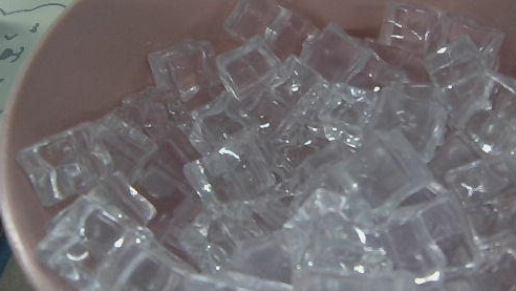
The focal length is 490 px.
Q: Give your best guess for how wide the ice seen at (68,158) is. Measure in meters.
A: 0.021 meters
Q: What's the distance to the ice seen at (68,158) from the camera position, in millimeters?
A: 161 millimeters
